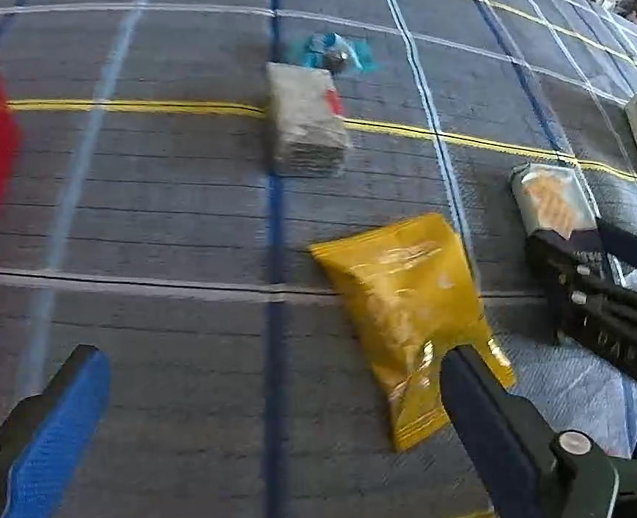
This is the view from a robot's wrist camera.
camera range gap pixel [87, 118] over pixel [319, 442] = 4.5 cm
camera range gap pixel [594, 268] over pixel [254, 492] = 3.9 cm
camera range gap pixel [285, 34] over pixel [279, 240] = 7.6 cm
depth of pixel [362, 291] = 19.1 cm
pixel [279, 240] to pixel [319, 442] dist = 9.4 cm
